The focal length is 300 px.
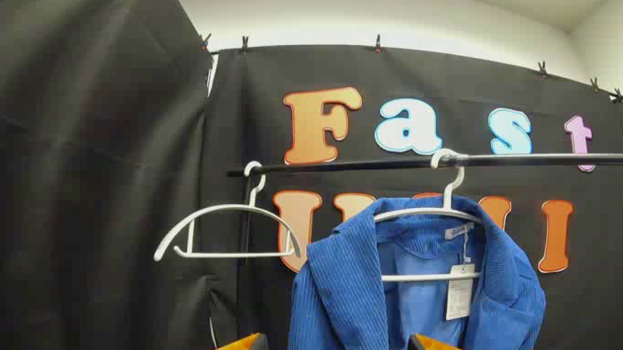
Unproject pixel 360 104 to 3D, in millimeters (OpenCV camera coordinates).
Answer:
(166, -280, 989)

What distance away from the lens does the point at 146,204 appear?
68.1 centimetres

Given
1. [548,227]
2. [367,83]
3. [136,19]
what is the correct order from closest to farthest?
[136,19]
[548,227]
[367,83]

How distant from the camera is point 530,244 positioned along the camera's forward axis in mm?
742

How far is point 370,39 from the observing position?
110.5cm

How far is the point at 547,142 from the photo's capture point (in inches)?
32.37

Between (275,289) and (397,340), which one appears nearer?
(397,340)

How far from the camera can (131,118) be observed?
2.070 feet

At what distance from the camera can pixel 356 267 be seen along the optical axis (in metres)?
0.264

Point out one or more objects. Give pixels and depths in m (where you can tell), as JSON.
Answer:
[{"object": "empty white hanger", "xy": [230, 224]}, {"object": "paper tag", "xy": [459, 291], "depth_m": 0.336}, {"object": "blue jacket", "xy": [362, 321], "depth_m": 0.237}, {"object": "black rail", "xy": [563, 159], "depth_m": 0.284}]

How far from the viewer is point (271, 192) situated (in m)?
0.921

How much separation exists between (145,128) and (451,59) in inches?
44.26

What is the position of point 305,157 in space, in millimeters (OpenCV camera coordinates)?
(-20, -66, 953)

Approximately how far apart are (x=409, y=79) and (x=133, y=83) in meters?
0.914

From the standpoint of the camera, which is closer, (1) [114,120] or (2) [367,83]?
(1) [114,120]

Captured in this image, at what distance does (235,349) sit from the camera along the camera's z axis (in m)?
0.118

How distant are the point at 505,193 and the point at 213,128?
3.397ft

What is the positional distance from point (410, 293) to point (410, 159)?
20.4 cm
